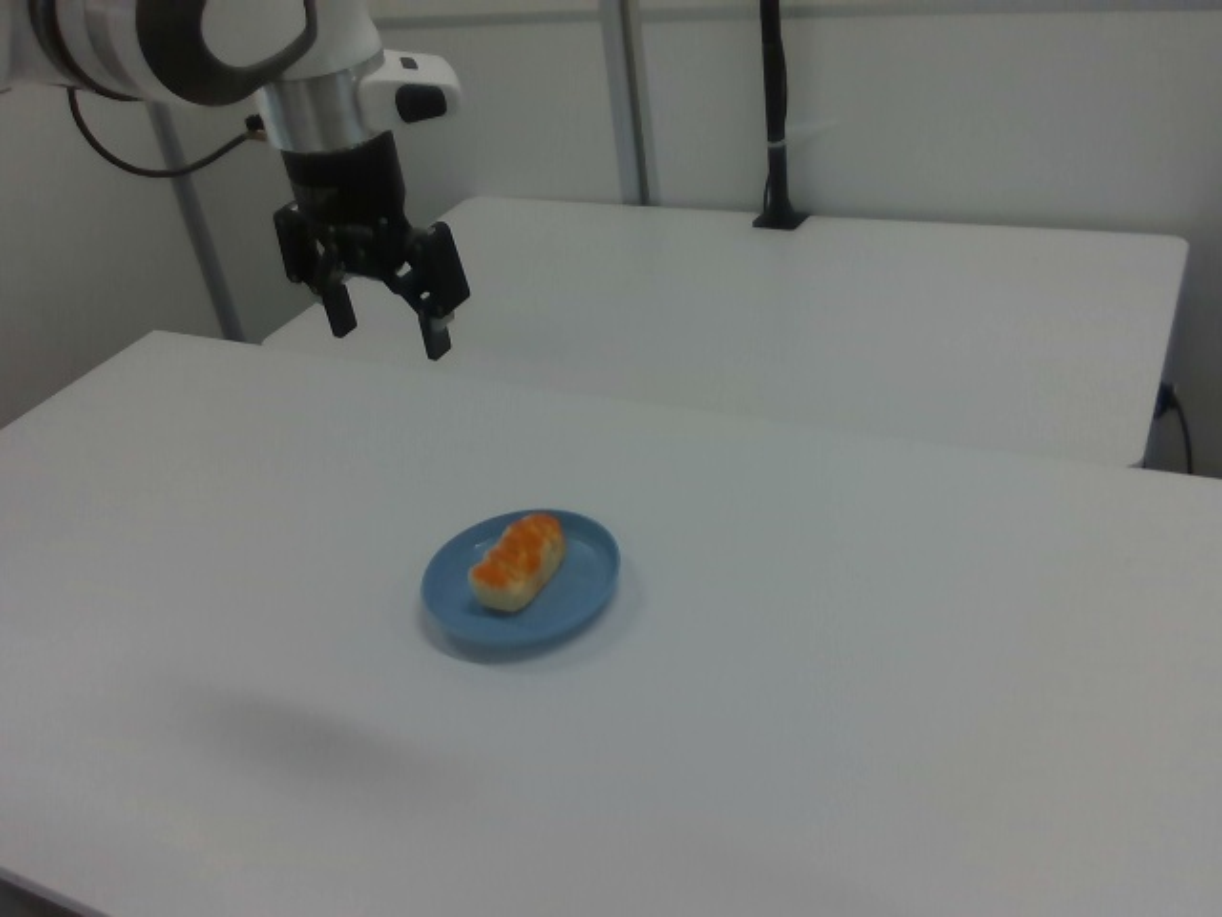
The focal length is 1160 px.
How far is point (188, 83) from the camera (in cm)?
63.7
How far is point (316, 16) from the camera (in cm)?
69.3
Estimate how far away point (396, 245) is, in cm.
80.0
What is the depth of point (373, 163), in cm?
76.7
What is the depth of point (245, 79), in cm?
65.3
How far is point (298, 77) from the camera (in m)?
0.719
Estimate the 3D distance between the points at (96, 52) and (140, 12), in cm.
5.1
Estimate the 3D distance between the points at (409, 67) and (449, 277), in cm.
14.3
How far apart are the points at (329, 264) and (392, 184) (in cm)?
8.7
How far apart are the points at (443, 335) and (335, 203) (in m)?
0.124
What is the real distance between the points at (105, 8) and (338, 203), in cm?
18.8
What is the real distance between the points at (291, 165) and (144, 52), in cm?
15.3
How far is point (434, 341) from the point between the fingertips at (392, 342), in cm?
5.2
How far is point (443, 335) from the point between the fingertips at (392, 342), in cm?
5.9
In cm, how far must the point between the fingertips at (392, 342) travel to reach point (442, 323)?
6.0
